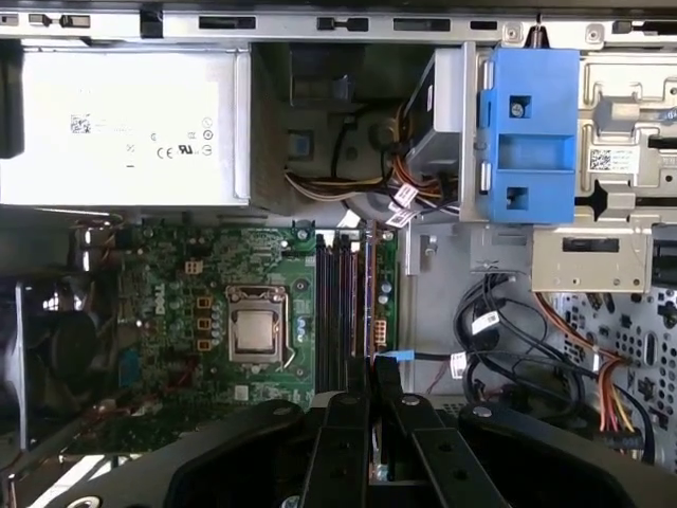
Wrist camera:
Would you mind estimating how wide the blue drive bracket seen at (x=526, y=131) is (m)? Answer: 0.045 metres.
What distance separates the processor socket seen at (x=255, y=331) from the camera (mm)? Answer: 355 millimetres.
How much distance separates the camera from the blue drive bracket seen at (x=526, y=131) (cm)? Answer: 19.6 centimetres.
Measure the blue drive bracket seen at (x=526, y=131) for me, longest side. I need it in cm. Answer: 8.2 centimetres.
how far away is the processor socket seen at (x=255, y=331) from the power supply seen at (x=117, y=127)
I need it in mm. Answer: 199 millimetres.
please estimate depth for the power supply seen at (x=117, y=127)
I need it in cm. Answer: 21.0 centimetres.
